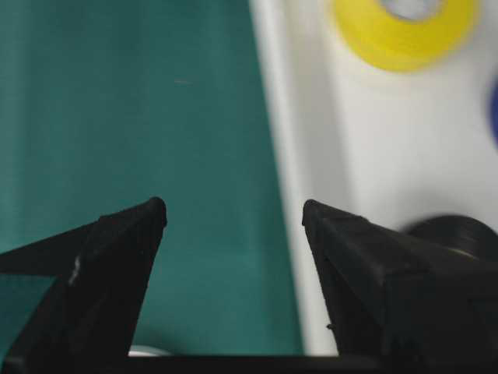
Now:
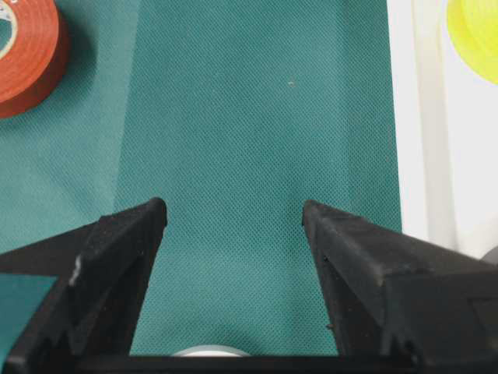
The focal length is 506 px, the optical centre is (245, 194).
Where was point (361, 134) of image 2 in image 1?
[260, 126]
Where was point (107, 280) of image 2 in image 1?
on the gripper
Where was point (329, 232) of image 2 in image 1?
on the gripper
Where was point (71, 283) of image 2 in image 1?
on the gripper
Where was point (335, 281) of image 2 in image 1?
on the gripper
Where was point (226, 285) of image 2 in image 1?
hidden
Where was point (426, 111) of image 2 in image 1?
[321, 100]
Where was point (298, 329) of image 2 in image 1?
[208, 320]
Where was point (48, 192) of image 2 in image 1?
out of view
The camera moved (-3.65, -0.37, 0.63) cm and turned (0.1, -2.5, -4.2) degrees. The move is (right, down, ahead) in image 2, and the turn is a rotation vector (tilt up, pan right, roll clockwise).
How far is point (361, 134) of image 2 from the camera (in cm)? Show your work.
Same point in image 1: (260, 126)
Lens distortion: small
Without the rotation = (260, 126) rotated by (-0.1, 2.5, 4.2) degrees = (287, 129)
Disparity in x = 287 − 361 = -74 px
Pixels from centre = 287 − 245 = 42 px
Depth = (focal length × move right − pixels from centre × move ahead) ÷ disparity = (506 × (-3.65) − 42 × 0.63) ÷ (-74) = (-1846.9 − 26.46) ÷ (-74) = -1873.36 ÷ (-74) = 25.3 cm
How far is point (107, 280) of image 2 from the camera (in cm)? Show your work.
Same point in image 1: it moves with the camera, so can't triangulate
Depth ≈ 10.4 cm
